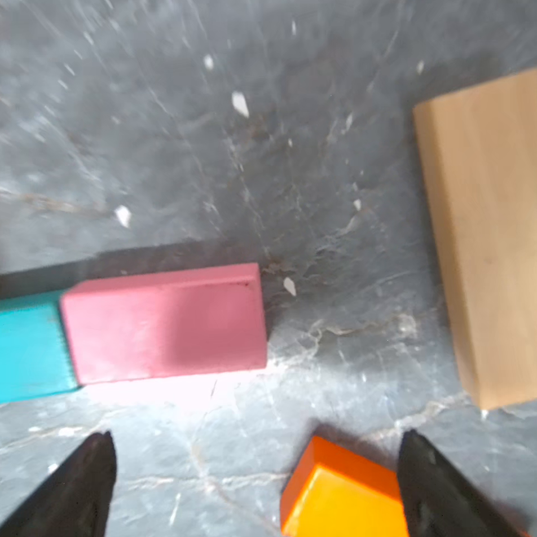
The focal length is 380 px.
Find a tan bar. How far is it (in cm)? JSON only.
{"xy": [497, 234], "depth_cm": 10.8}
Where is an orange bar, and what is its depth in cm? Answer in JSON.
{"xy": [339, 505], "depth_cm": 12.7}
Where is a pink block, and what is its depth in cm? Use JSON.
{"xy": [164, 322], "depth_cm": 11.6}
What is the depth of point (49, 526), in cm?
6.7
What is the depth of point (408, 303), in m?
0.127
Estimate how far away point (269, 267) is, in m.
0.126
